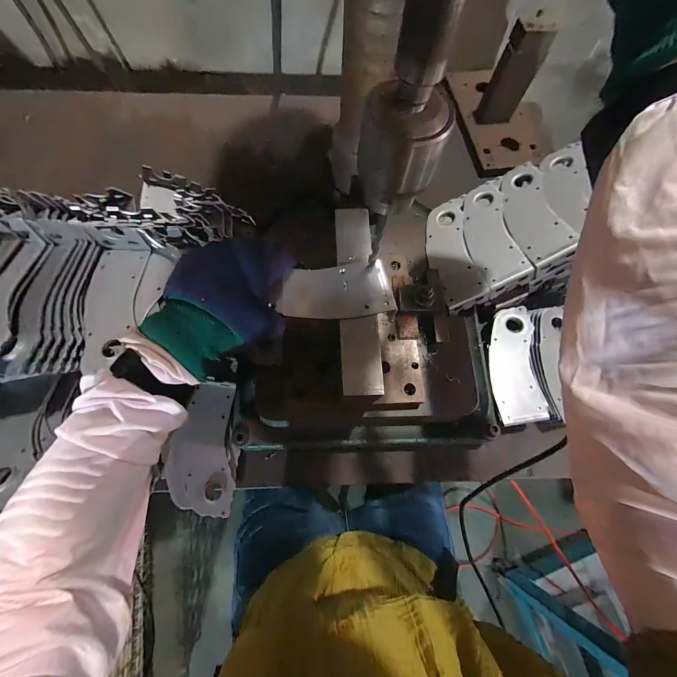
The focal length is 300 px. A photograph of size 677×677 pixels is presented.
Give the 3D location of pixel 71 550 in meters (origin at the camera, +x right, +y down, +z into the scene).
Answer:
(-0.176, 0.140, 0.198)

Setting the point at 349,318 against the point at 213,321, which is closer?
the point at 213,321

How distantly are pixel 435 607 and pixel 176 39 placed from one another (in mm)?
1400

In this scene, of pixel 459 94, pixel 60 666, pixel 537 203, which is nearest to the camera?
pixel 60 666

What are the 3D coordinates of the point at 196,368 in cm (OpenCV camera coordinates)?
(-12.1, 2.5, 25.7)

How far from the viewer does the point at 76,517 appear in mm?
202

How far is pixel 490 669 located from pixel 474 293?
0.38 m

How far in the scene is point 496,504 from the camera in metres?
1.11

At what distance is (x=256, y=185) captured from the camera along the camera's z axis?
23.12 inches

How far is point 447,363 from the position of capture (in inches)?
17.19

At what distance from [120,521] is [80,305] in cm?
25.3

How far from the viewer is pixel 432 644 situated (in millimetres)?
219

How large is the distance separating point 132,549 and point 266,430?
0.17 meters

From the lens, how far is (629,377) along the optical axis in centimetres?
17.8

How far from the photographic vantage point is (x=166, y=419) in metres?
0.24

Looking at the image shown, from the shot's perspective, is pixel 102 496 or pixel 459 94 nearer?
pixel 102 496

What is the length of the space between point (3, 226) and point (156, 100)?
0.47 m

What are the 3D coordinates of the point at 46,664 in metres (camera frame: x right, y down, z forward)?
(-0.170, 0.189, 0.174)

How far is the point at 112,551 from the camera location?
0.806ft

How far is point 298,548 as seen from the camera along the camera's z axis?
49.4 centimetres

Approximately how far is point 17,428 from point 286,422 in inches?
12.00

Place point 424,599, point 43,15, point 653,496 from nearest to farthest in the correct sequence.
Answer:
1. point 653,496
2. point 424,599
3. point 43,15

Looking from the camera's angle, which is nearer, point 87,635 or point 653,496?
point 653,496
